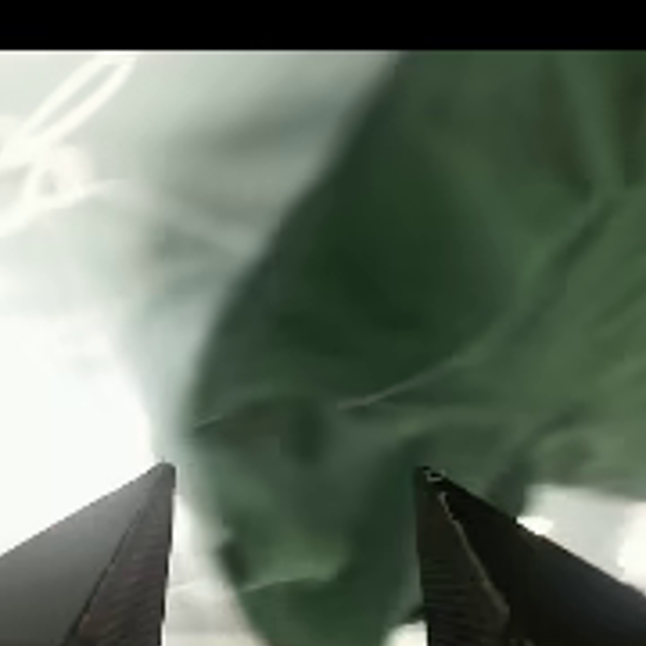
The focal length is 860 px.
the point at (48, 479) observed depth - 21.5 centimeters
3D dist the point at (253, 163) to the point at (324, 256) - 3.8 centimeters
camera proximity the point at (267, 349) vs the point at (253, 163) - the point at (253, 163)
